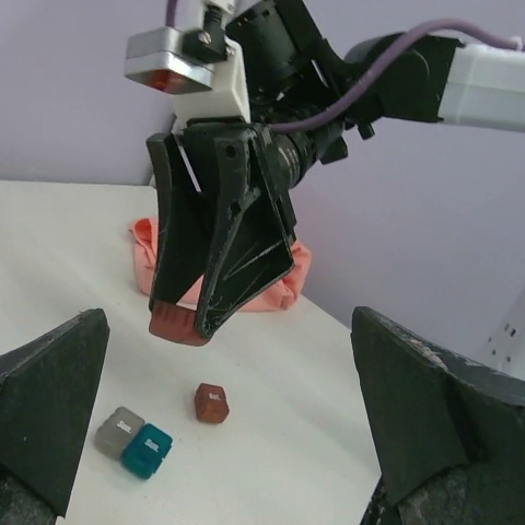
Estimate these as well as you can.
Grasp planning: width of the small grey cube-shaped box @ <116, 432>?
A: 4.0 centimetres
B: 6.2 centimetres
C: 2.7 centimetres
C
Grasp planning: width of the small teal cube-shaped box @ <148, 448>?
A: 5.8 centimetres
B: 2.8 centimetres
B
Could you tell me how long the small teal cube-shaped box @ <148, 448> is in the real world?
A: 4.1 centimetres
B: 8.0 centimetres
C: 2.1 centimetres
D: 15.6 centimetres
A
